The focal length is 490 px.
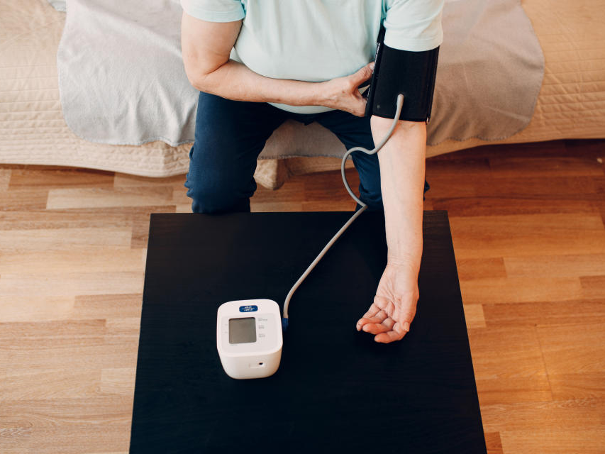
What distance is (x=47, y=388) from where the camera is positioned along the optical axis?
44.4 inches

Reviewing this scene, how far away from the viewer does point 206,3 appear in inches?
29.6

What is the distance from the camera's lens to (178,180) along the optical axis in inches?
56.1

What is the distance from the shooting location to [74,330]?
120 cm

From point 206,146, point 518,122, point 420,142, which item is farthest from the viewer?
point 518,122

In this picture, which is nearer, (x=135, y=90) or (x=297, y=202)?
(x=135, y=90)

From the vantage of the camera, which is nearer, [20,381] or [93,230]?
[20,381]

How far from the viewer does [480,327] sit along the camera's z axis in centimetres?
125

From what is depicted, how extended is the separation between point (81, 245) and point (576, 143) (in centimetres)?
152

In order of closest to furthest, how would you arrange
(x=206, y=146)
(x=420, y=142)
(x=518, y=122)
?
1. (x=420, y=142)
2. (x=206, y=146)
3. (x=518, y=122)

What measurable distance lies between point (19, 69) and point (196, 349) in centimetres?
81

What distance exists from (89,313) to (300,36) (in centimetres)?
85

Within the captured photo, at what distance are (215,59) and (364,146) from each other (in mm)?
348

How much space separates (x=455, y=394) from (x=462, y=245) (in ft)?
2.44

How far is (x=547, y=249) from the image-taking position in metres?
1.37

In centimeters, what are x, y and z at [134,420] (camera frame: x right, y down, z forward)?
(-22, 25, 65)

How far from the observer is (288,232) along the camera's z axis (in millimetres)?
816

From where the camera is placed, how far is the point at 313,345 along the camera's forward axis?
2.33 feet

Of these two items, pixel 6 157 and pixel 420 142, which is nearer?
pixel 420 142

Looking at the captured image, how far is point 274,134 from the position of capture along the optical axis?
113cm

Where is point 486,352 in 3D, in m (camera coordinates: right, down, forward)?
(0.46, 0.32, 1.22)

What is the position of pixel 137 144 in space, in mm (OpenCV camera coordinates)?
(-382, -192, 1146)

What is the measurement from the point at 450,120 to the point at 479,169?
39 cm
